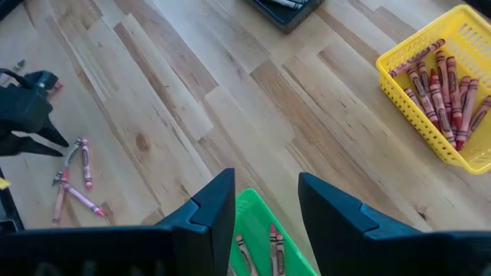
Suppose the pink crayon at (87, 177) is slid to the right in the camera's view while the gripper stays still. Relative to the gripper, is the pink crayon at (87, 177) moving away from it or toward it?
toward it
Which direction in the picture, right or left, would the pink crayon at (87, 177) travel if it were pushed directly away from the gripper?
left
